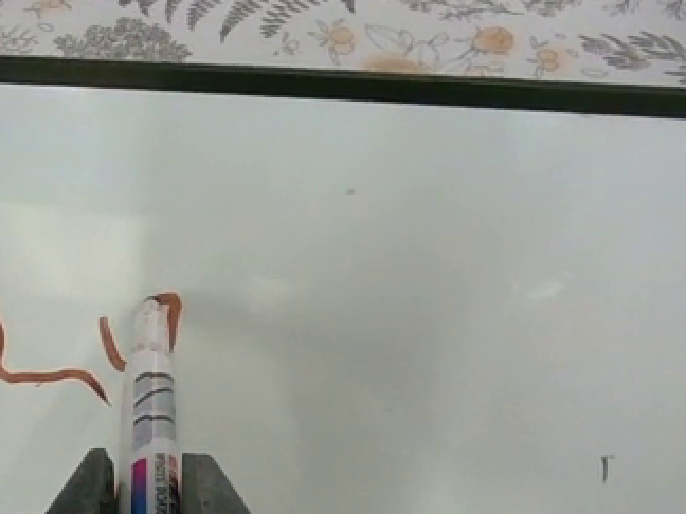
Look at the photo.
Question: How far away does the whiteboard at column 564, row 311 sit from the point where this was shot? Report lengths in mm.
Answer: 214 millimetres

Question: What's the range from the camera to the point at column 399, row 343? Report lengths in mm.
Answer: 214 millimetres

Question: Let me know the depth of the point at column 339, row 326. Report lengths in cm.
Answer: 21.2 centimetres

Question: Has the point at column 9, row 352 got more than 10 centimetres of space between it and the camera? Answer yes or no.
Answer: Yes

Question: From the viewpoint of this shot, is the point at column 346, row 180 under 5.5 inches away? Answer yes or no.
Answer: No

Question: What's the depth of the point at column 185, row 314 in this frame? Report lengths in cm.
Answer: 21.0 centimetres

